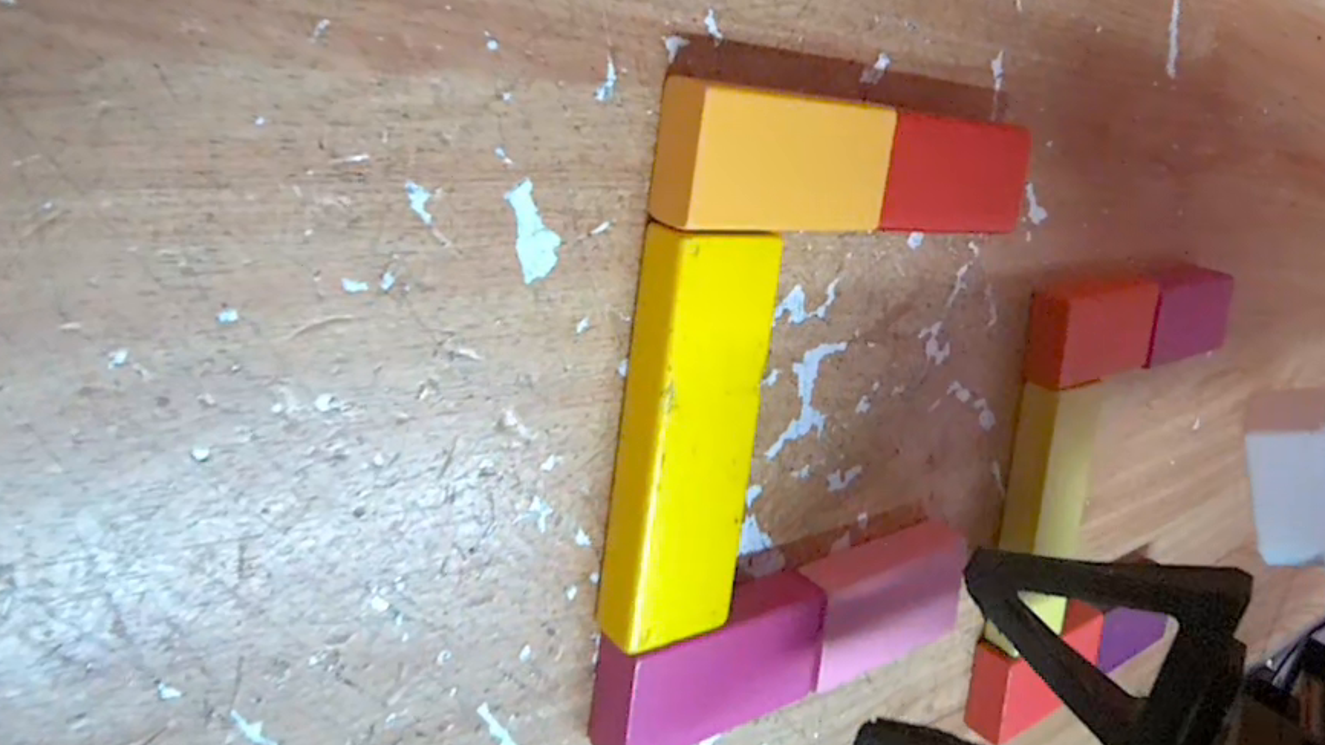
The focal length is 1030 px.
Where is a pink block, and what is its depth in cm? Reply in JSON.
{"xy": [684, 693], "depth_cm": 24.6}
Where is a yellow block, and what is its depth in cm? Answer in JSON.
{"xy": [704, 279], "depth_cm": 22.3}
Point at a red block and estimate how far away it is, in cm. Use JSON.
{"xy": [960, 164], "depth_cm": 27.2}
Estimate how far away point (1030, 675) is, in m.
0.360
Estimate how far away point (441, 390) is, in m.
0.200
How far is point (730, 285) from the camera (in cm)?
22.8
